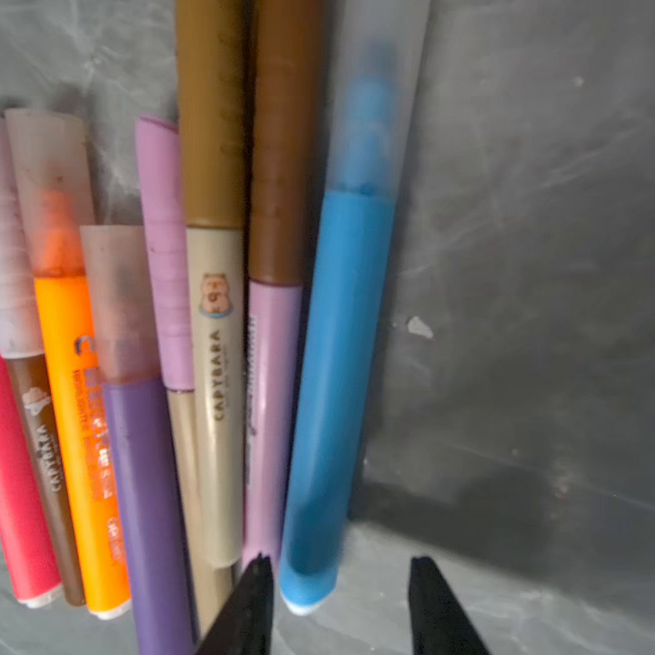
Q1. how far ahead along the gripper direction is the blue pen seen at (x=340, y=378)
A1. 0.6 in

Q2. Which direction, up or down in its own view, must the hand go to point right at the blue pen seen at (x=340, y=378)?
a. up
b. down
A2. a

